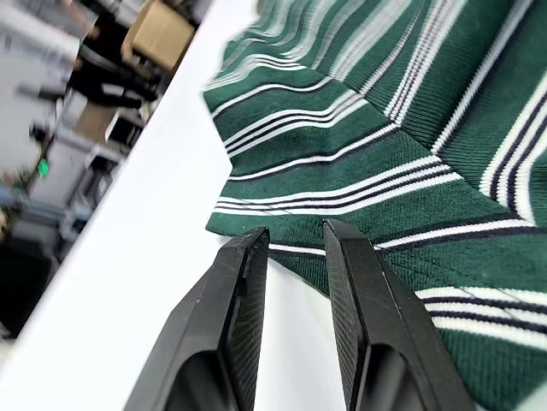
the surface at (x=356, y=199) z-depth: 10.6 cm
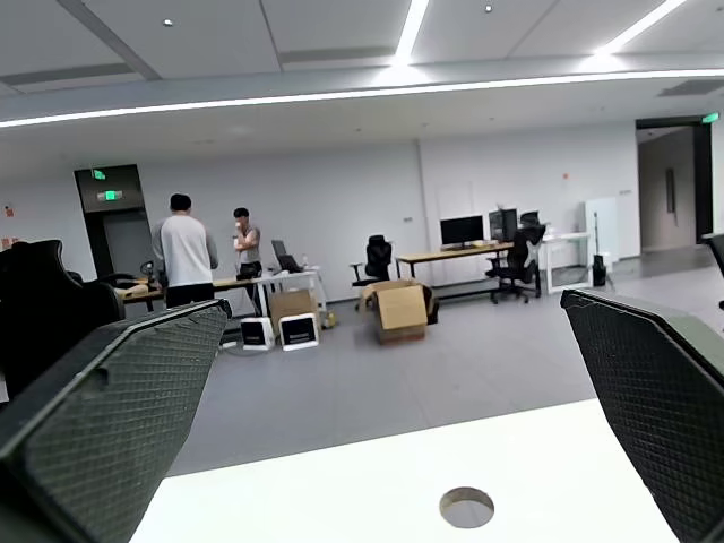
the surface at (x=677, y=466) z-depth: 6.2 cm
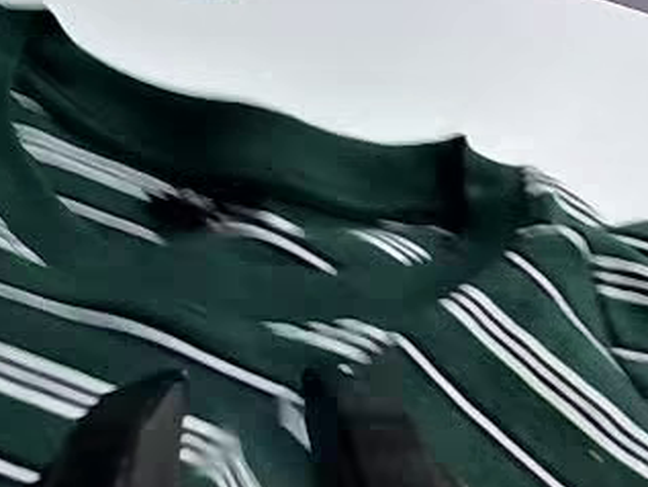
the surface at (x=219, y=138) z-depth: 20.9 cm
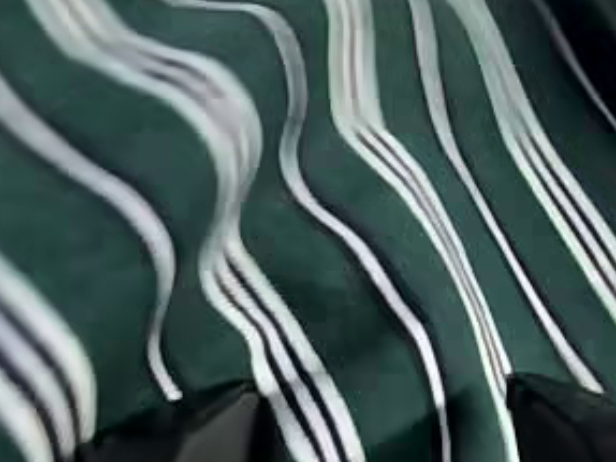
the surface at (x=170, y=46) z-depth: 12.9 cm
